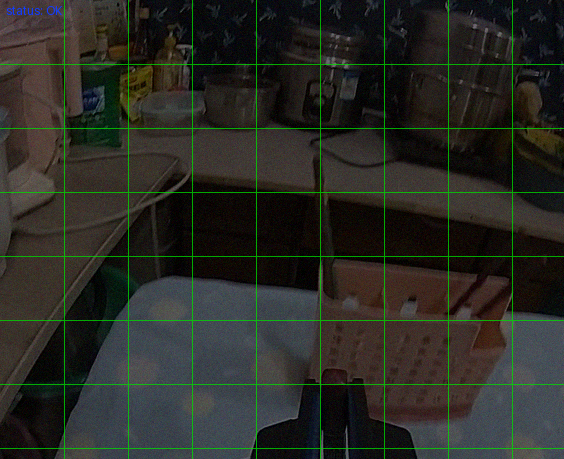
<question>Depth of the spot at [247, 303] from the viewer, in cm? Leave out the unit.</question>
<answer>54.0</answer>
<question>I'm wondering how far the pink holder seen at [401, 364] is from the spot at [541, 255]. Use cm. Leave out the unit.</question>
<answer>77.1</answer>
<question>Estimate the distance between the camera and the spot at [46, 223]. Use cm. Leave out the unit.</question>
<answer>54.7</answer>
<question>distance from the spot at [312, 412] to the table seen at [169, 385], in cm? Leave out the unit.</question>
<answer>35.5</answer>
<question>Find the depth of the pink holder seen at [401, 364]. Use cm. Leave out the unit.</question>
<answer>35.2</answer>
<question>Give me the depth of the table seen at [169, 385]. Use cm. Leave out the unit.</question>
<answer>41.3</answer>
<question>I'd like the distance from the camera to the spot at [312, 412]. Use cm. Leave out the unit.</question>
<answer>10.2</answer>
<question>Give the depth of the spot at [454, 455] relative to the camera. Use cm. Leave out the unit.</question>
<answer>35.1</answer>
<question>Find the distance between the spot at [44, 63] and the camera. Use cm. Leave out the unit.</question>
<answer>60.8</answer>
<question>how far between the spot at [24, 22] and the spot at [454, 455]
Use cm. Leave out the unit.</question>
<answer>106.3</answer>
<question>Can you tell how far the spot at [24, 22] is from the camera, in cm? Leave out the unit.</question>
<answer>70.6</answer>
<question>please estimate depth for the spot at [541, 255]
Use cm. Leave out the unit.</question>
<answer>90.4</answer>
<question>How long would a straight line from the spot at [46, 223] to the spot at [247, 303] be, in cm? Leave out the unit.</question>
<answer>32.0</answer>
